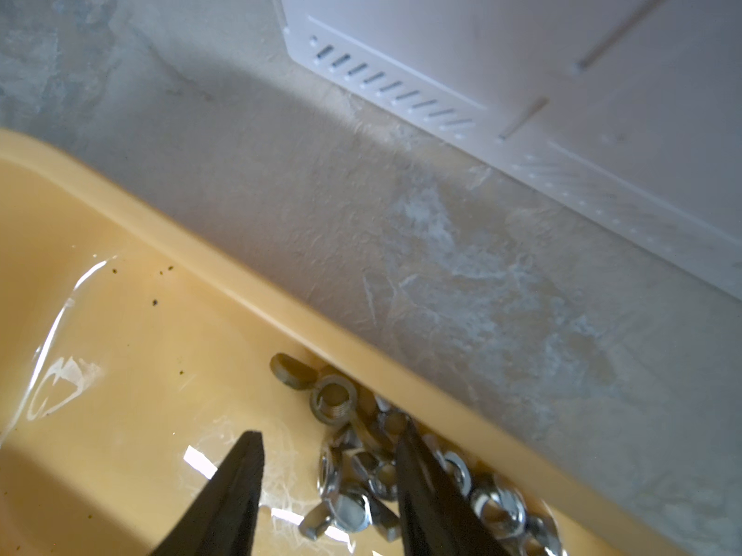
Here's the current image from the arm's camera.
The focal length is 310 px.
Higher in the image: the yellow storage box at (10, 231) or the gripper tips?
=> The yellow storage box at (10, 231) is higher in the image.
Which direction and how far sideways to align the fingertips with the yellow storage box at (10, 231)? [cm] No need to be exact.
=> 10 centimeters left, approximately.
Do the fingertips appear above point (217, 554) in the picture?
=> Yes.
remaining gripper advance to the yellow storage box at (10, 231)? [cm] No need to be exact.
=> Estimated 3 centimeters.
